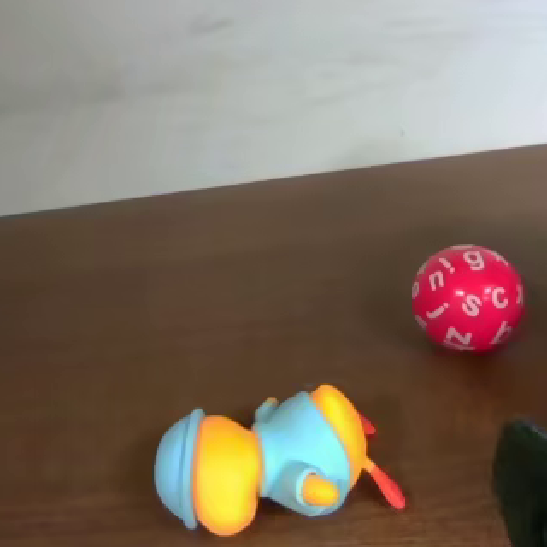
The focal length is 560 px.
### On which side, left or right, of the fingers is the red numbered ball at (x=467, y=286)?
right

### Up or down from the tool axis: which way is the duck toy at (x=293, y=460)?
down

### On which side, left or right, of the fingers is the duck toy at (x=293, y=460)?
right

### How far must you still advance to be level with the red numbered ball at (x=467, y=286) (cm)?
approx. 20.8 centimeters

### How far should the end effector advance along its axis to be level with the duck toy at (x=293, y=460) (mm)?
approx. 112 millimeters

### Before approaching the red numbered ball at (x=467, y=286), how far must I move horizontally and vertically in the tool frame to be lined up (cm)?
right by 13.3 centimeters and down by 8.4 centimeters

